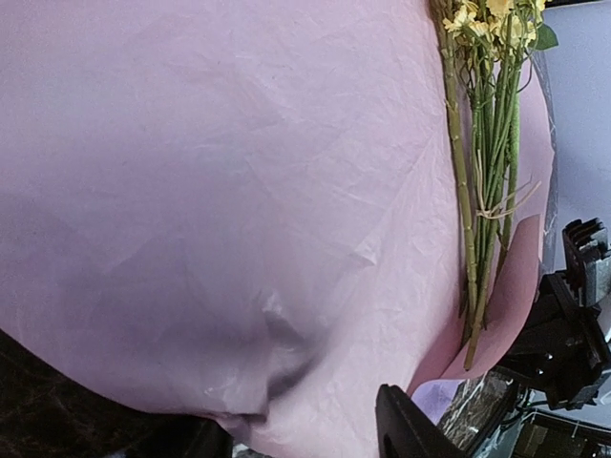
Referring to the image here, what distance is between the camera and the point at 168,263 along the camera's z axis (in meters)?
0.082

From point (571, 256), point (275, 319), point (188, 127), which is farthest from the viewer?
point (571, 256)

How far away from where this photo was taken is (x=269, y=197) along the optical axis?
0.100 m

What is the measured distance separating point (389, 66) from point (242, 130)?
0.084 m

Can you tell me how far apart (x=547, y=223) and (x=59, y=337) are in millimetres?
596

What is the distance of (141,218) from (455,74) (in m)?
0.189

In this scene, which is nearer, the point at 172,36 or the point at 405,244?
the point at 172,36

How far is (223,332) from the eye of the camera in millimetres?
94

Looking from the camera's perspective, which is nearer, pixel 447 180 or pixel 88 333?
pixel 88 333

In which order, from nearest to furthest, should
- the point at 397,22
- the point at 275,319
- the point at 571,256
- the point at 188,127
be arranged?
the point at 188,127 → the point at 275,319 → the point at 397,22 → the point at 571,256

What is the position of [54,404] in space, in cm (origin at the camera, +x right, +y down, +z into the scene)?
(-6.4, 4.6, 6.2)

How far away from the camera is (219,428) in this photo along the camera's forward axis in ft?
0.235

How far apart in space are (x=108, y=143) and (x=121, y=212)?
0.018 meters

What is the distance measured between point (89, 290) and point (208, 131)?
5.3cm

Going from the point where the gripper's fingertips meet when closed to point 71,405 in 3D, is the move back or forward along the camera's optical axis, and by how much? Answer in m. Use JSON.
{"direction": "back", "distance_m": 0.028}

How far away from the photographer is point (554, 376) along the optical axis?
0.581 feet

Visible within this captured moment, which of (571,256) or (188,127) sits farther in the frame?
(571,256)

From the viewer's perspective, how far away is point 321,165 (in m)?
0.112

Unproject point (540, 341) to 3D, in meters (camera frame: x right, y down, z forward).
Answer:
(0.167, 0.076, 0.173)

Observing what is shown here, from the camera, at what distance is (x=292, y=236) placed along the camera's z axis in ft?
0.351

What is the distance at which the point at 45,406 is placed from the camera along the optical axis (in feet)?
0.197

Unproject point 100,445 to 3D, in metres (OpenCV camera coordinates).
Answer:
(-0.057, 0.063, 0.069)

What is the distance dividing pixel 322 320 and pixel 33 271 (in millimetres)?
96

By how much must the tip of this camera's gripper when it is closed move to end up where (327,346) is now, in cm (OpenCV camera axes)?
(1.0, -0.9, 2.9)

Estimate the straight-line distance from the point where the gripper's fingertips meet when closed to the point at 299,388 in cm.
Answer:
2.3

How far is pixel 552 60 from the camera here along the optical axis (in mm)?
469

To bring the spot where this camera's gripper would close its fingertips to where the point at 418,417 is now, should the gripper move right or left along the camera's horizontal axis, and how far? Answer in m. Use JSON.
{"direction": "right", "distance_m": 0.028}
